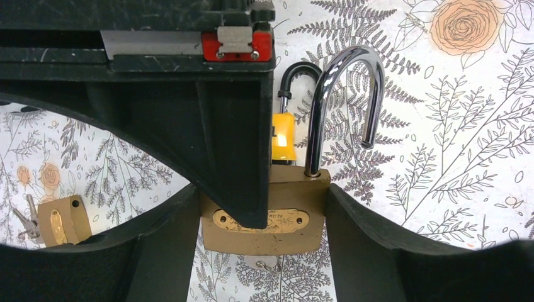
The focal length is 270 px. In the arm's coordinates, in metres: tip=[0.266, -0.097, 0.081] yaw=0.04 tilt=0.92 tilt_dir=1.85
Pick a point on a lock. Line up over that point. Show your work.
Lock: pixel (284, 154)
Spot straight below the gripper: (264, 187)
Error right in the picture ~ 0.001 m
Error up in the picture ~ 0.018 m
Picture right, in the arm's axes = (cos(yaw), sin(yaw)) = (cos(0.04), sin(0.04)) = (0.999, 0.040)
Picture up, in the arm's axes = (-sin(yaw), cos(yaw)) = (-0.040, 0.999)
Move = error right * picture right + error up * picture up = 0.001 * (0.999, 0.040) + 0.018 * (-0.040, 0.999) = (0.000, 0.018) m
New position = tip + move = (0.266, -0.097) + (0.000, 0.018) = (0.266, -0.079) m
Distance to move = sqrt(0.000**2 + 0.018**2) = 0.018 m
Lined up before moving (within 0.02 m)? 0.018 < 0.02, so yes
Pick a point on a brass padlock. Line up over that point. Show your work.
Brass padlock: pixel (299, 184)
Spot straight below the gripper: (264, 187)
Error right in the picture ~ 0.021 m
Error up in the picture ~ 0.003 m
Picture right, in the arm's axes = (cos(yaw), sin(yaw)) = (cos(0.04), sin(0.04)) = (0.999, 0.040)
Picture up, in the arm's axes = (-sin(yaw), cos(yaw)) = (-0.040, 0.999)
Move = error right * picture right + error up * picture up = 0.021 * (0.999, 0.040) + 0.003 * (-0.040, 0.999) = (0.021, 0.004) m
New position = tip + move = (0.266, -0.097) + (0.021, 0.004) = (0.287, -0.093) m
Distance to move = sqrt(0.021**2 + 0.004**2) = 0.021 m
Lined up before moving (within 0.02 m)? 0.021 >= 0.02, so no
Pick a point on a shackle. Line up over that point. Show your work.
Shackle: pixel (358, 53)
Spot straight below the gripper: (264, 187)
Error right in the picture ~ 0.050 m
Error up in the picture ~ 0.063 m
Picture right, in the arm's axes = (cos(yaw), sin(yaw)) = (cos(0.04), sin(0.04)) = (0.999, 0.040)
Picture up, in the arm's axes = (-sin(yaw), cos(yaw)) = (-0.040, 0.999)
Move = error right * picture right + error up * picture up = 0.050 * (0.999, 0.040) + 0.063 * (-0.040, 0.999) = (0.047, 0.065) m
New position = tip + move = (0.266, -0.097) + (0.047, 0.065) = (0.313, -0.032) m
Distance to move = sqrt(0.047**2 + 0.065**2) = 0.080 m
Lined up before moving (within 0.02 m)? 0.080 >= 0.02, so no
